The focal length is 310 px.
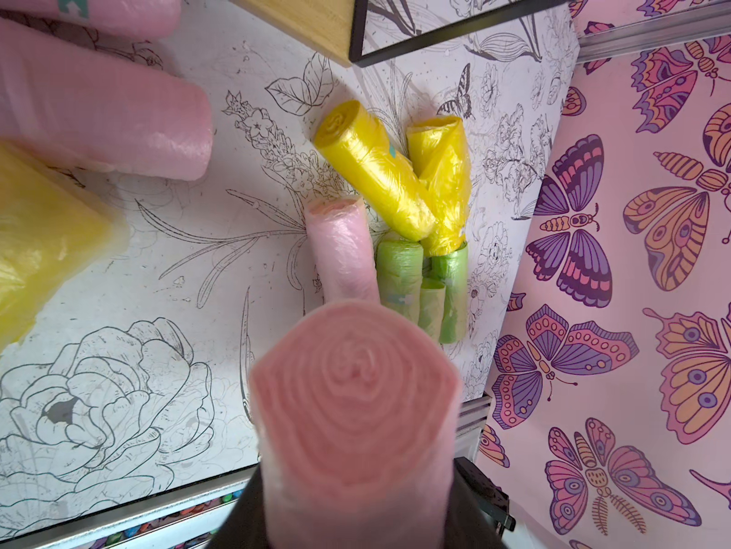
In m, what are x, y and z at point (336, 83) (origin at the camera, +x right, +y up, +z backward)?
(-0.026, 0.156, -0.264)

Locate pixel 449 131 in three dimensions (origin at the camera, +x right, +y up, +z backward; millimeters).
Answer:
(83, 134, -309)

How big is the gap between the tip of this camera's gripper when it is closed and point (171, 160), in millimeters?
160

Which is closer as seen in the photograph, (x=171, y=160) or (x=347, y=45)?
(x=171, y=160)

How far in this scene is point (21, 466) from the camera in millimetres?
174

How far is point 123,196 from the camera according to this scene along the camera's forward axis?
180 millimetres

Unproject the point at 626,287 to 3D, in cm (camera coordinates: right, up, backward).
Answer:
(48.4, -2.3, -58.5)

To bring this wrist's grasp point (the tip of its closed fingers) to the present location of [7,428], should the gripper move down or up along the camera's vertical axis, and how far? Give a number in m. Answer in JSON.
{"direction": "down", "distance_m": 0.032}

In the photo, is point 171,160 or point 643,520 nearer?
point 171,160

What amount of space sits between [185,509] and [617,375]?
69.1cm

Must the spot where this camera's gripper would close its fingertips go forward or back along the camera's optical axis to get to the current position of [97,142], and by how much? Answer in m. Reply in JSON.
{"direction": "forward", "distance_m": 0.039}

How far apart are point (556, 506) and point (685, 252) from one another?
49.4 cm

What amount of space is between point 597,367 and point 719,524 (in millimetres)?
235

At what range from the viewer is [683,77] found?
0.569 metres

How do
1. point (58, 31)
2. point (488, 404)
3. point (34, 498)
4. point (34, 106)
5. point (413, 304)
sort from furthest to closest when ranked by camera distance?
point (488, 404)
point (413, 304)
point (34, 498)
point (58, 31)
point (34, 106)

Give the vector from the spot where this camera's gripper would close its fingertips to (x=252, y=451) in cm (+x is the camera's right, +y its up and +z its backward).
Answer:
(-10.3, -10.5, -19.0)

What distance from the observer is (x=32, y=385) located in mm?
170

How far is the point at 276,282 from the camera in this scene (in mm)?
265

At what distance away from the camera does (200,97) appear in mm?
164

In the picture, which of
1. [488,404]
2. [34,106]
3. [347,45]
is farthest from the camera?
[488,404]

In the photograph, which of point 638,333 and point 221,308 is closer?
point 221,308

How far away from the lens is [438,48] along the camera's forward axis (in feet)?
1.133

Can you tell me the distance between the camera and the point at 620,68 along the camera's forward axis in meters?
0.634

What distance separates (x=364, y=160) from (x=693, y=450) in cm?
67.5

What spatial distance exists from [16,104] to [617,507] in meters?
0.853

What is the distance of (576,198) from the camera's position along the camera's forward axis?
0.657m

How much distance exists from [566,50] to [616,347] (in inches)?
21.30
